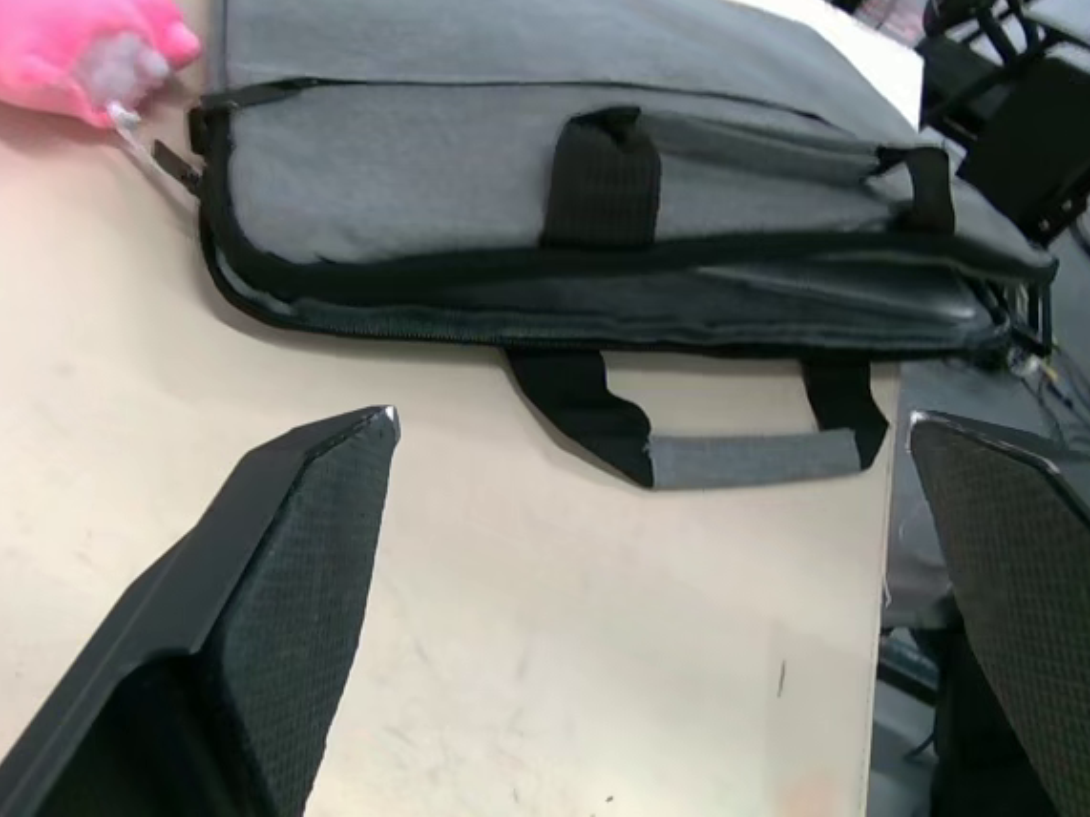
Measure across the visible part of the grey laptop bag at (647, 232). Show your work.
Physical size ≈ 34.1 cm
Edge pixels: (201, 105), (1009, 335)
Size in pixels = √((1009 − 201)² + (335 − 105)²) = 840 px
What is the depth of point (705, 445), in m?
0.256
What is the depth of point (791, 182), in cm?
29.5
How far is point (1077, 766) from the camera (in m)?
0.068
